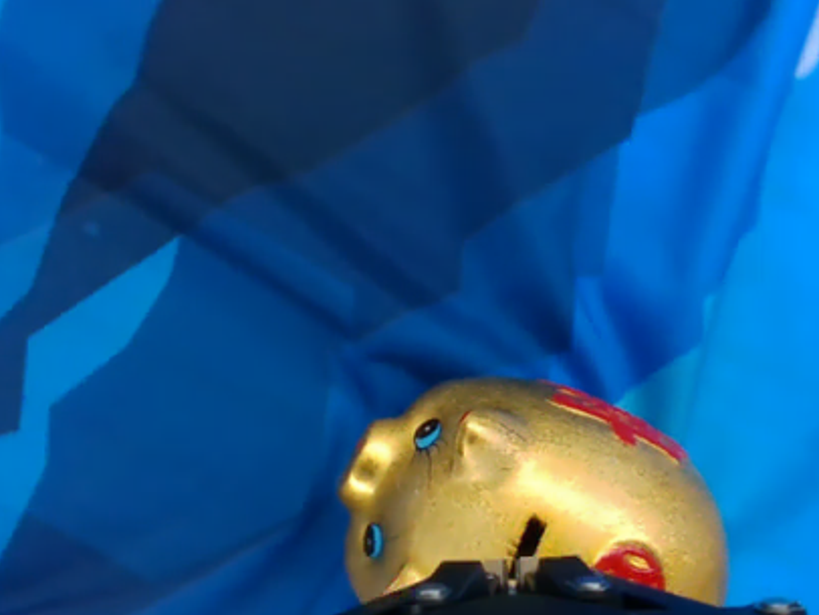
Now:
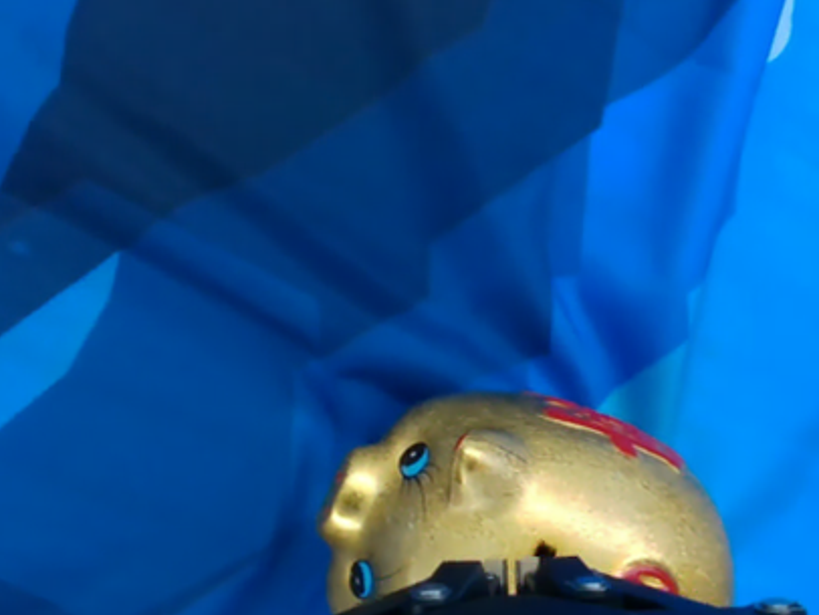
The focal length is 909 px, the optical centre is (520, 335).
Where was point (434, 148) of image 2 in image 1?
[469, 151]
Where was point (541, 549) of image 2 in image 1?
[532, 522]
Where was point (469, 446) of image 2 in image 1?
[472, 421]
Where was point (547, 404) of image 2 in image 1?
[558, 392]
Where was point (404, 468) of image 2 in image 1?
[417, 441]
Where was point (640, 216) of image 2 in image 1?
[662, 222]
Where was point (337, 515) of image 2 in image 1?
[354, 479]
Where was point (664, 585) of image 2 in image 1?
[649, 566]
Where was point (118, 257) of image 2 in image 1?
[178, 241]
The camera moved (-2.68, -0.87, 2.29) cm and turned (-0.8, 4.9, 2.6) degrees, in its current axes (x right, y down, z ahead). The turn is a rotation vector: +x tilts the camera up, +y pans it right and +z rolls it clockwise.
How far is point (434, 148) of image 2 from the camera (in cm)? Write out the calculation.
Match in image 1: (469, 151)
Lens distortion: small
With the camera's turn undone = (469, 151) rotated by (0.8, -4.9, -2.6) degrees = (381, 140)
Shift in x = 381 - 434 = -53 px
Pixels from centre = 381 - 520 = -139 px
Depth = (focal length × move right - pixels from centre × move ahead) / shift = (909 × (-2.68) - (-139) × 2.29) / (-53) = (-2436.12 - (-318.31)) / (-53) = -2117.81 / (-53) = 40.0 cm
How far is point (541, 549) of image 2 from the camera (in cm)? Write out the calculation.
Match in image 1: (532, 522)
Lens distortion: small
With the camera's turn undone = (532, 522) rotated by (0.8, -4.9, -2.6) degrees = (462, 510)
Shift in x = 462 - 541 = -79 px
Pixels from centre = 462 - 520 = -58 px
Depth = (focal length × move right - pixels from centre × move ahead) / shift = (909 × (-2.68) - (-58) × 2.29) / (-79) = (-2436.12 - (-132.82)) / (-79) = -2303.3 / (-79) = 29.2 cm
